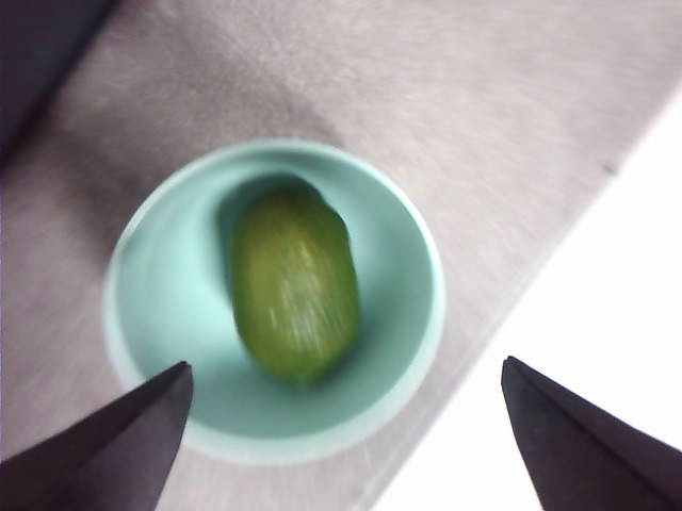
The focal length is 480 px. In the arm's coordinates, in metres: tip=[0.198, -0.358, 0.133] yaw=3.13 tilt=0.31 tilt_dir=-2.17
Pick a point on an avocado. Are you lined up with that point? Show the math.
Avocado: at (294, 281)
Where the gripper would land: (322, 314)
Offset right in the image ≈ -0.010 m
Offset up in the image ≈ 0.014 m
Image right, in the arm's axes = (cos(yaw), sin(yaw)) = (cos(3.13), sin(3.13)) = (-1.000, 0.012)
Image up, in the arm's axes = (-sin(yaw), cos(yaw)) = (-0.012, -1.000)
Move = offset right · image right + offset up · image up = -0.010 · (-1.000, 0.012) + 0.014 · (-0.012, -1.000) = (0.010, -0.014) m
Target = tip + move = (0.198, -0.358) + (0.010, -0.014) = (0.208, -0.372) m
Length of the move = √(0.010² + (-0.014)²) = 0.017 m
Lined up (within 0.02 m)? 0.017 < 0.02, so yes
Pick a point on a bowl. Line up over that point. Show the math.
Bowl: at (166, 295)
Where the gripper would land: (322, 314)
Offset right in the image ≈ -0.061 m
Offset up in the image ≈ 0.005 m
Image right, in the arm's axes = (cos(yaw), sin(yaw)) = (cos(3.13), sin(3.13)) = (-1.000, 0.012)
Image up, in the arm's axes = (-sin(yaw), cos(yaw)) = (-0.012, -1.000)
Move = offset right · image right + offset up · image up = -0.061 · (-1.000, 0.012) + 0.005 · (-0.012, -1.000) = (0.061, -0.006) m
Target = tip + move = (0.198, -0.358) + (0.061, -0.006) = (0.259, -0.364) m
Length of the move = √(0.061² + (-0.006)²) = 0.061 m
Lined up before the move (within 0.02 m)? 0.061 ≥ 0.02, so no
